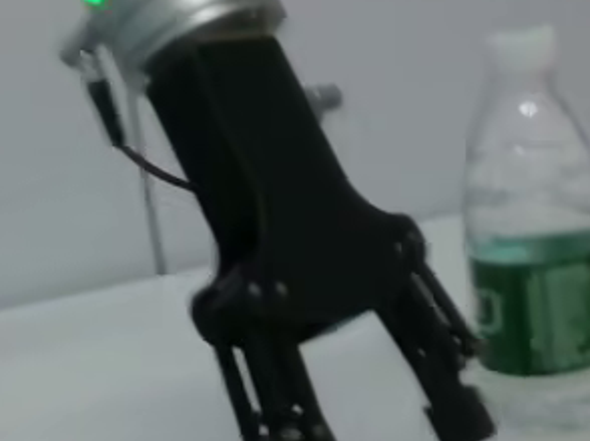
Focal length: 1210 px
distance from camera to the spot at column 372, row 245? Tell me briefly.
I'd say 39.2 centimetres.
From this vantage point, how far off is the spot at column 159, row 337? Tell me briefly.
It's roughly 75.7 centimetres from the lens.
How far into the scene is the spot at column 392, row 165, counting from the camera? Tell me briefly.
About 94.6 centimetres from the camera.
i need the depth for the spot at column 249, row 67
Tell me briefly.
Looks like 39.6 centimetres.
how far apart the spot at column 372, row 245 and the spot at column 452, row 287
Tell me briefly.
About 39.2 centimetres, straight-line.
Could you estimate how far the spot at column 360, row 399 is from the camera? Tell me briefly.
Looks like 61.6 centimetres.
